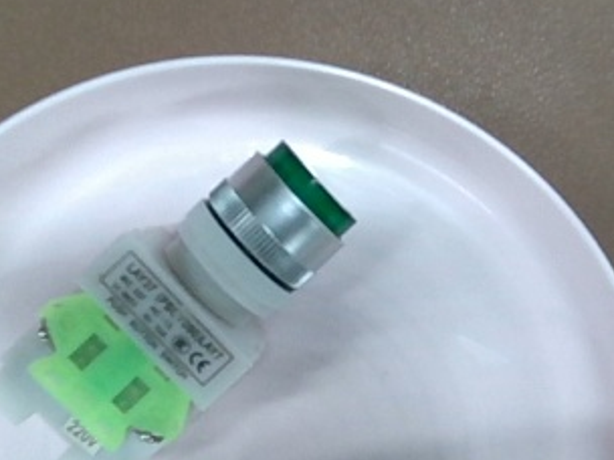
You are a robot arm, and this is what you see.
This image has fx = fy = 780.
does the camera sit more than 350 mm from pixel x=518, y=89 no
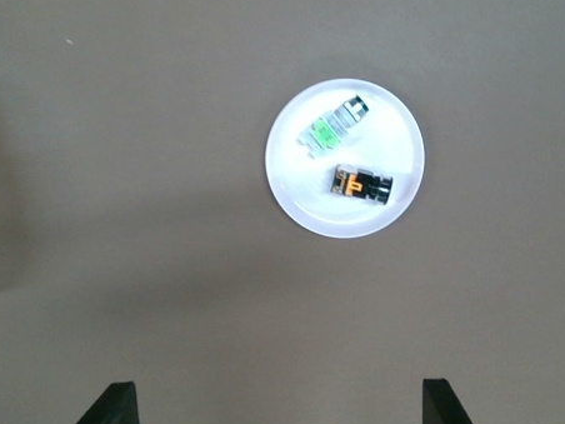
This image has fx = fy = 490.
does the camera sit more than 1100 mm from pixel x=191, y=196 no
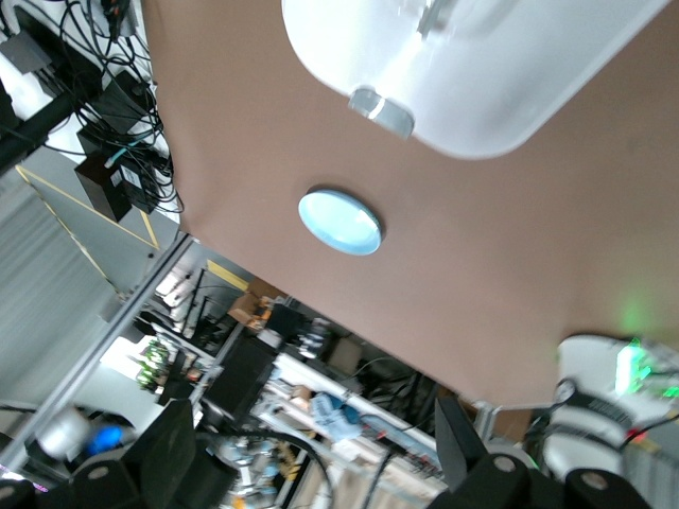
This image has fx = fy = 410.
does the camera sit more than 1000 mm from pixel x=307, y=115 no
